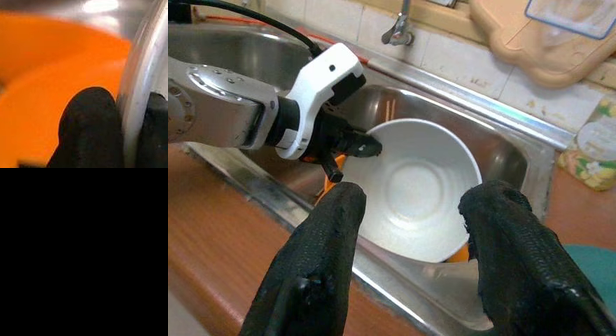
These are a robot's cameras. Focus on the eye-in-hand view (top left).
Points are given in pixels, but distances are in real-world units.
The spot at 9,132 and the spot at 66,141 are 0.174 metres apart.
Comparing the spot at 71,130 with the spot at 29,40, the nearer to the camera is the spot at 71,130.
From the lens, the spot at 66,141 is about 0.070 metres away.
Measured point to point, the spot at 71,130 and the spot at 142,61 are 0.020 metres apart.
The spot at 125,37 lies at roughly 0.341 metres from the camera.
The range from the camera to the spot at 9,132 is 0.237 metres.
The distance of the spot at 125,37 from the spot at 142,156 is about 0.279 metres.
